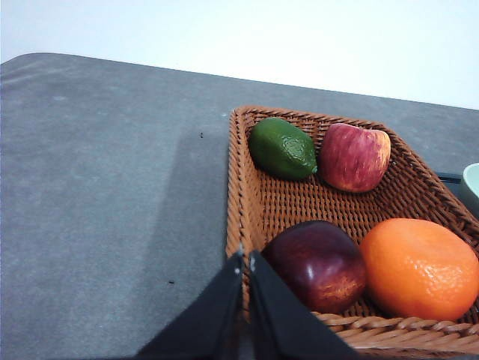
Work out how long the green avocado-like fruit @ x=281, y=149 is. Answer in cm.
8.2
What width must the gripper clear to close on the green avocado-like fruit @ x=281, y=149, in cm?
5.8
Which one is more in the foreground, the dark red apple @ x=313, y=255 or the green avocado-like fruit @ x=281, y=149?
dark red apple
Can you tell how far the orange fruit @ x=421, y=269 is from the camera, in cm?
21.1
